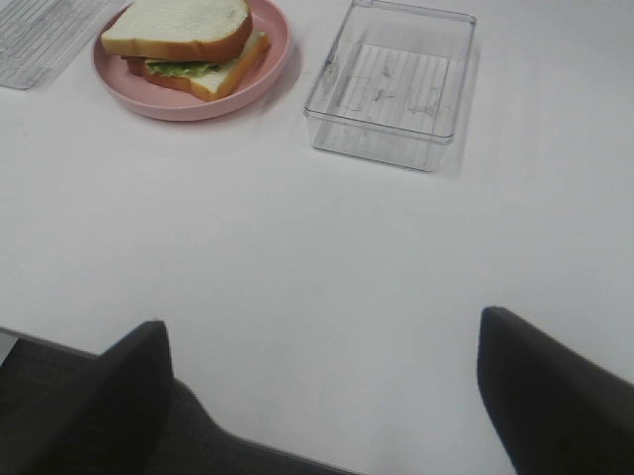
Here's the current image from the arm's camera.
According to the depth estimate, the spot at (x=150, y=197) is 44 cm from the camera.
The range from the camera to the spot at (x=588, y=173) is 45 cm.
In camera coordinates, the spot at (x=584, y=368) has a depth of 9 cm.
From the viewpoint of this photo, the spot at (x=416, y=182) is 45 cm away.
